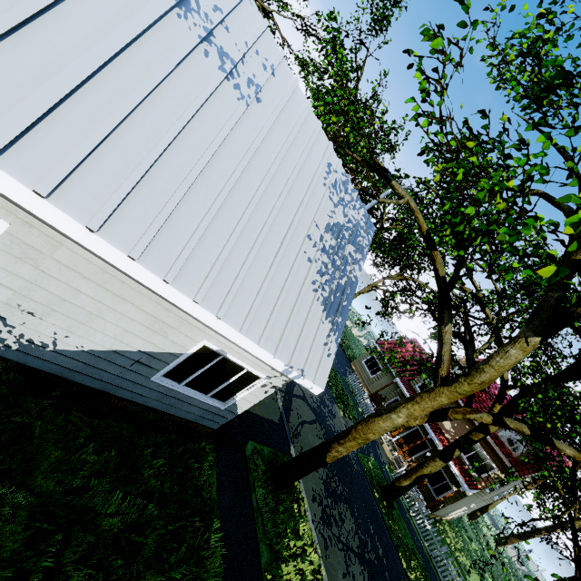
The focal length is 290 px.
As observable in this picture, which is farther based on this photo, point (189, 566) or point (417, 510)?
point (417, 510)

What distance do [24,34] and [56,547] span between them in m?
5.92

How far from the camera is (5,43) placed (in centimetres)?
264

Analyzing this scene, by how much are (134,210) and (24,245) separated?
4.64ft

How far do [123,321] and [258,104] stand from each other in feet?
13.9

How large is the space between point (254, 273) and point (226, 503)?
5502mm

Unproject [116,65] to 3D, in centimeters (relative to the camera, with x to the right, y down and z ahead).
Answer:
(-199, -257, 332)

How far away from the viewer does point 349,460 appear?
47.8ft

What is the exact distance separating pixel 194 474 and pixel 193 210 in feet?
18.3

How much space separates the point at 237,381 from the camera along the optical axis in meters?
6.35

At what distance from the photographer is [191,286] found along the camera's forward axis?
13.2ft

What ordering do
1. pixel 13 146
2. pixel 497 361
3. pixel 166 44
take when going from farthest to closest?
pixel 497 361
pixel 166 44
pixel 13 146

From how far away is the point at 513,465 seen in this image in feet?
58.3

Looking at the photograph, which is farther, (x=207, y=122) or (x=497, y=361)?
(x=497, y=361)

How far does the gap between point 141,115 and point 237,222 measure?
5.91ft

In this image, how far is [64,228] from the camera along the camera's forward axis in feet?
10.0

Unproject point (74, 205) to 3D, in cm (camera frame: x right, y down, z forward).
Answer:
(-225, -89, 303)

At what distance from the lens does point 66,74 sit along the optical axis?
293 cm

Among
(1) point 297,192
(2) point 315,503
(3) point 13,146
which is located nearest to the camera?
(3) point 13,146

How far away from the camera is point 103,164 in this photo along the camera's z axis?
3223 mm

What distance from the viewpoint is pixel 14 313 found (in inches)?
158

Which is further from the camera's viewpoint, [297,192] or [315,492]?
[315,492]

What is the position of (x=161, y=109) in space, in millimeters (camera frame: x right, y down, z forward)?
(-1652, -2312, 3709)
